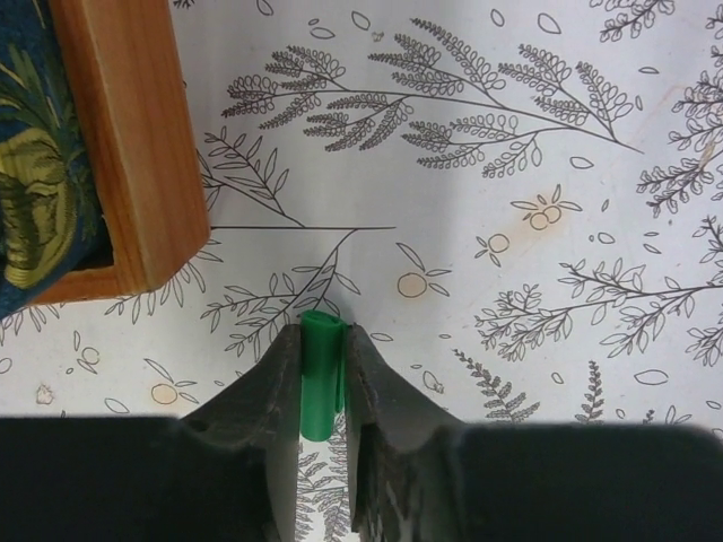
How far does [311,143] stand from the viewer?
0.133 m

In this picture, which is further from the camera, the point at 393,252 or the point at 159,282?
the point at 393,252

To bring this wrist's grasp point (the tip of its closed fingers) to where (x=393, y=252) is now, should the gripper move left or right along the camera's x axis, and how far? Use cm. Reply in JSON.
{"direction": "right", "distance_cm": 2.1}

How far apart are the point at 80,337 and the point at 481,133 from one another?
13.5 cm

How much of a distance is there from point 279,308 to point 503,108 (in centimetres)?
8.4

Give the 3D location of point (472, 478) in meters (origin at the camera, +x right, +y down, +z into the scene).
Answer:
(0.007, 0.014, 0.033)

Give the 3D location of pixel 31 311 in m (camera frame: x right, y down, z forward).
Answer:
(-0.104, 0.013, 0.145)

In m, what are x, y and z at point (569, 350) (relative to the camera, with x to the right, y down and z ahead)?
(0.065, 0.025, 0.158)

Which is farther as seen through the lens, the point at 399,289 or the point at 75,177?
the point at 399,289

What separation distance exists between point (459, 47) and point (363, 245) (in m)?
0.058

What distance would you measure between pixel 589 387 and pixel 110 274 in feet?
0.478

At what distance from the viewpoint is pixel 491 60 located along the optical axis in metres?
0.129

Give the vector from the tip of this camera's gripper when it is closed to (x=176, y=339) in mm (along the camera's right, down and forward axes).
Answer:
(-47, 2, 2)

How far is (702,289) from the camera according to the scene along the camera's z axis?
0.501 ft

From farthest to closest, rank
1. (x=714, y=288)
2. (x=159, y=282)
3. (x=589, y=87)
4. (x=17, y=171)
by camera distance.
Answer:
(x=714, y=288) > (x=589, y=87) > (x=159, y=282) > (x=17, y=171)

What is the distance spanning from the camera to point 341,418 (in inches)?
6.40

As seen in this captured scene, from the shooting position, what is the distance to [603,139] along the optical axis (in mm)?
137

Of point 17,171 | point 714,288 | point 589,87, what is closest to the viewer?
point 17,171

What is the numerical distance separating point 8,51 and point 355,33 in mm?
81

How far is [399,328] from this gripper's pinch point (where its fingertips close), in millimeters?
24

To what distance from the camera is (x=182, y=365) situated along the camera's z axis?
0.503 feet

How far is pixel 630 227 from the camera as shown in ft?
0.477

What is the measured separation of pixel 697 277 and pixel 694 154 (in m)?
0.037

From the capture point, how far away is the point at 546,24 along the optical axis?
12.7 cm

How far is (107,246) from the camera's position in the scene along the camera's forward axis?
0.301 feet

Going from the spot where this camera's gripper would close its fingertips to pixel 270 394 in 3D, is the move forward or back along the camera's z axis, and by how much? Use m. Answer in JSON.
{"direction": "back", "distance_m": 0.060}
